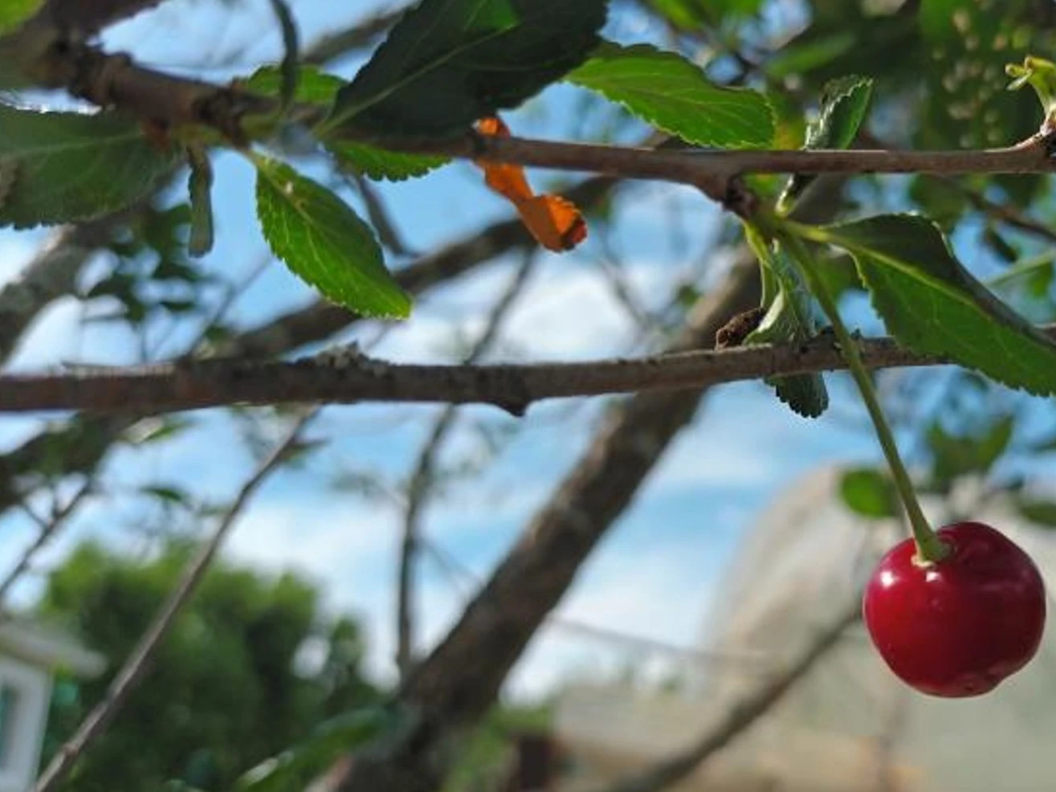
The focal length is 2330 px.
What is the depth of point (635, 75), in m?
0.26
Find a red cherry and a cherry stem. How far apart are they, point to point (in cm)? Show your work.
Red cherry: at (957, 612), depth ≈ 26.1 cm
Cherry stem: at (871, 402), depth ≈ 25.7 cm
Difference across the image ≈ 2.6 cm
Depth difference = 26.1 - 25.7 = 0.4 cm
Distance = √(difference across the image² + depth difference²) = √(2.6² + 0.4²) = 2.6 cm
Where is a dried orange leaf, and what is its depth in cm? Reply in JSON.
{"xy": [529, 204], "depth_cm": 25.6}
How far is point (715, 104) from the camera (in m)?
0.26
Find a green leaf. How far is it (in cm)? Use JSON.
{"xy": [957, 309], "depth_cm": 25.9}
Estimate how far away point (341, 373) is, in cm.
22.9
